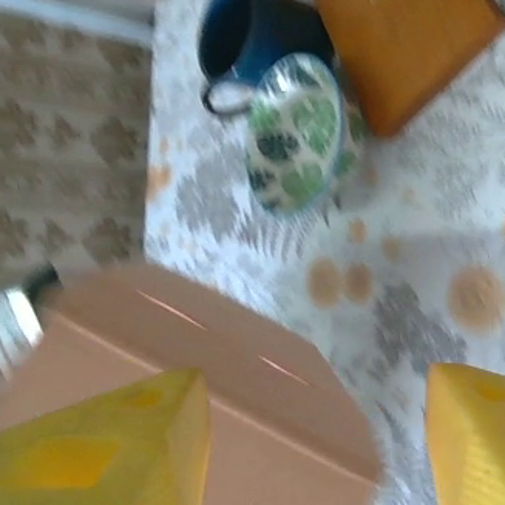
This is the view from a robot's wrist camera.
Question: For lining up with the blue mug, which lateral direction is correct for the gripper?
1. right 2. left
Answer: 2

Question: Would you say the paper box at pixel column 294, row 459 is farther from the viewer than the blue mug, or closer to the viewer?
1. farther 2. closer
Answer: 2

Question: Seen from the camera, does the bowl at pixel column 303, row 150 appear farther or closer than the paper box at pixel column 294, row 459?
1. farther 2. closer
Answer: 1

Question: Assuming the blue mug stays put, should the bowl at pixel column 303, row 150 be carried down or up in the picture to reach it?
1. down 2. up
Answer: 2

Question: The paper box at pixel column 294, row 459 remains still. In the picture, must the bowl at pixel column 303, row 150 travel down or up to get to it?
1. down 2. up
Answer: 1

